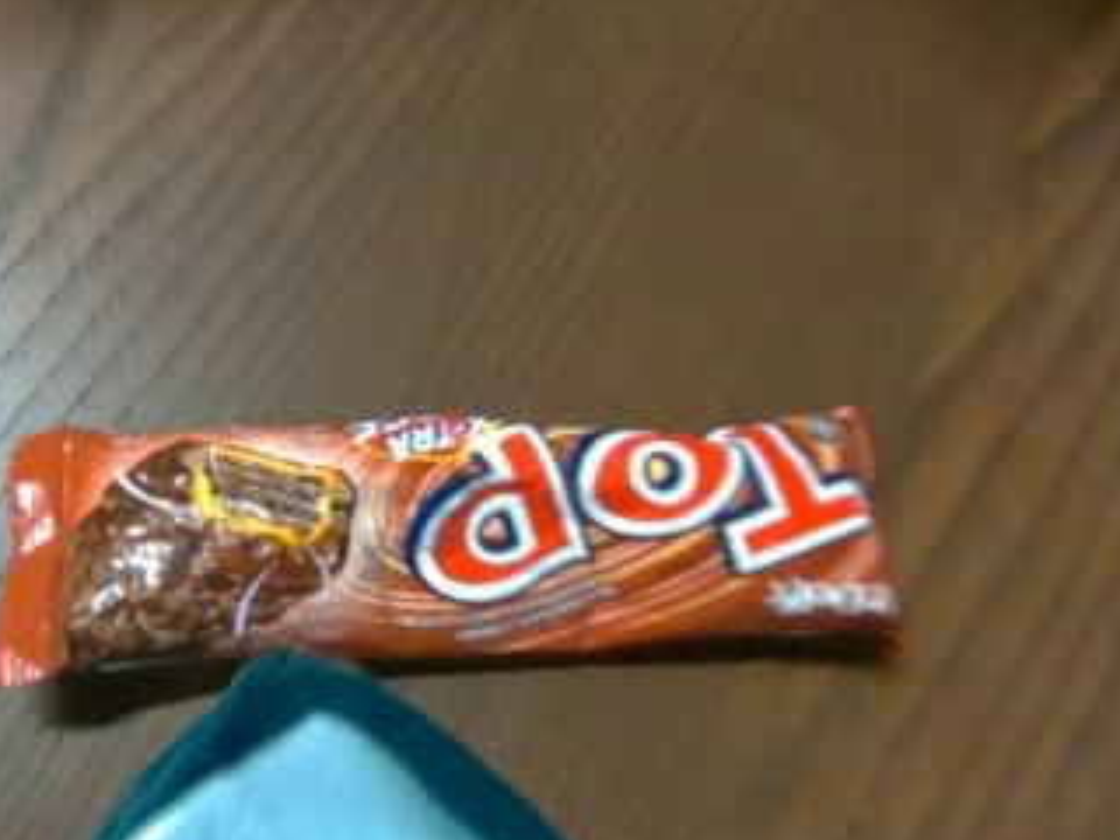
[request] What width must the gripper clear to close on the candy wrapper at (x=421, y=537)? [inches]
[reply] 1.7
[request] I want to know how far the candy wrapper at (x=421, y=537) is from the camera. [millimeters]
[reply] 207
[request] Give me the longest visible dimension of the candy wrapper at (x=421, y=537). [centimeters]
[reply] 16.1
